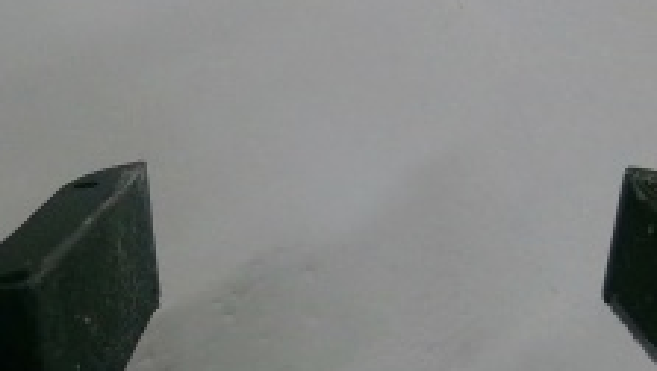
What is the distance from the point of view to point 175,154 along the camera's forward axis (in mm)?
144

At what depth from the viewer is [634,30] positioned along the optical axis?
0.193 m

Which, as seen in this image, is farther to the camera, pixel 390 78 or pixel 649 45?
pixel 649 45

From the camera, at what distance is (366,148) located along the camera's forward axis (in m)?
0.154

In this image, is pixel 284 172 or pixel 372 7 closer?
pixel 284 172

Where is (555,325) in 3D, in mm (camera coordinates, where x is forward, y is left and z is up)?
(141, -51, -32)

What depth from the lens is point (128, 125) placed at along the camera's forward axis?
14.5 centimetres

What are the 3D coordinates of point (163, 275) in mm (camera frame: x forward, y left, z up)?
(130, 34, -18)

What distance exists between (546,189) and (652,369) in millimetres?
48

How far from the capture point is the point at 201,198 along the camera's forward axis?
14.0 centimetres

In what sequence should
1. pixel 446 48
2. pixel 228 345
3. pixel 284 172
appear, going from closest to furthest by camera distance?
pixel 228 345 → pixel 284 172 → pixel 446 48

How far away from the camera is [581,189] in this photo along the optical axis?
16.1 cm

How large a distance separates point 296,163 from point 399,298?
0.128 ft

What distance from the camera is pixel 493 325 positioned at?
13.8 cm

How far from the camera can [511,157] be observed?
161mm

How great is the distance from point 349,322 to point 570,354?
0.050 meters

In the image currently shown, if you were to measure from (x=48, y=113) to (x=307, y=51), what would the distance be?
0.207 ft

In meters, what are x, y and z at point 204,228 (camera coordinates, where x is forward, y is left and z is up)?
(0.137, 0.026, -0.009)

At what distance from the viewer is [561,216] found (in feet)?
0.511

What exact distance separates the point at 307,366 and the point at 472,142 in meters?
0.071

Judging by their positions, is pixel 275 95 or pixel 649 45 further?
pixel 649 45

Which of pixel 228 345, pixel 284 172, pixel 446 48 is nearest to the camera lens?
pixel 228 345

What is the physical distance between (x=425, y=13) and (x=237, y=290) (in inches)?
3.78
